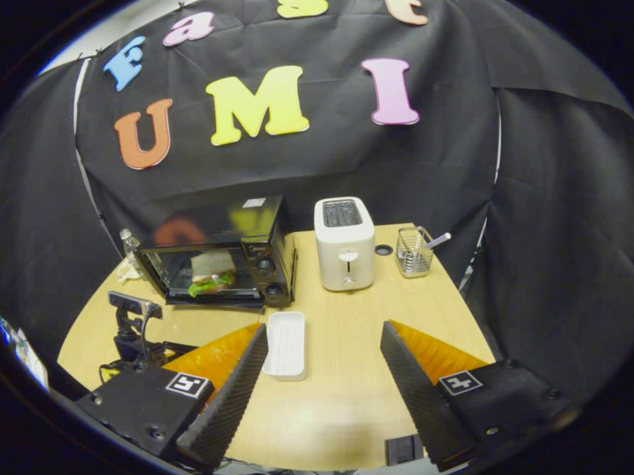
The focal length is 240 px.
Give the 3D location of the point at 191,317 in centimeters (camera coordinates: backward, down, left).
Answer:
(-46.7, 22.0, 30.2)

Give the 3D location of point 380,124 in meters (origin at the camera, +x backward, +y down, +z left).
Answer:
(-0.685, -0.438, -0.217)

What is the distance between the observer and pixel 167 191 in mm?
802

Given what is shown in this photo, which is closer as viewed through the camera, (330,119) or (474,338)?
(474,338)

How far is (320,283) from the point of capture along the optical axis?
56.5 cm

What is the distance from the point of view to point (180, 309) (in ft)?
1.622

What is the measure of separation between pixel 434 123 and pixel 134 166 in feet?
4.048

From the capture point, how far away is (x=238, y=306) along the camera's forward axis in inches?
18.68

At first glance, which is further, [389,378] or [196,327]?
[196,327]

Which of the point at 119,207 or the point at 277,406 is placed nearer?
the point at 277,406

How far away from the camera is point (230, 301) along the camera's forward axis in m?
0.487

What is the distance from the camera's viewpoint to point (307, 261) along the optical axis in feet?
2.135

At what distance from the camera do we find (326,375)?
0.338m

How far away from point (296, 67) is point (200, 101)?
37.8cm

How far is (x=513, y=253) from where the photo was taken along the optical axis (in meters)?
0.665

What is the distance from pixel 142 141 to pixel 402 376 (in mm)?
1109

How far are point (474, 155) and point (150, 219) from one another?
141.8cm

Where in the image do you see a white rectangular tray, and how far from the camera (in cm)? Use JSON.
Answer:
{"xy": [284, 335], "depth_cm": 41.7}
